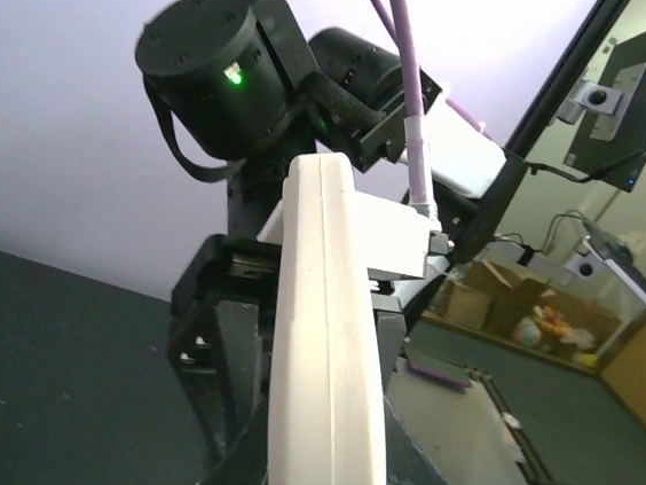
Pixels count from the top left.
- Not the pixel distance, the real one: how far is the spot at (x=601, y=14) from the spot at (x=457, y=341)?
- 256.2 cm
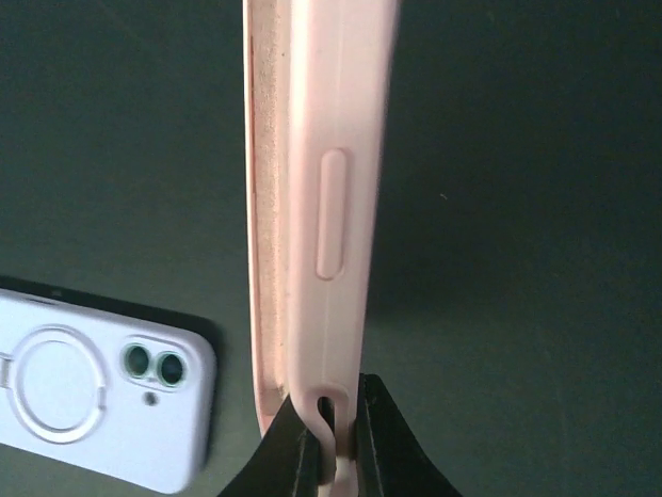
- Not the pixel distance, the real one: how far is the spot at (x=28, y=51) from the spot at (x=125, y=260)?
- 12.2 cm
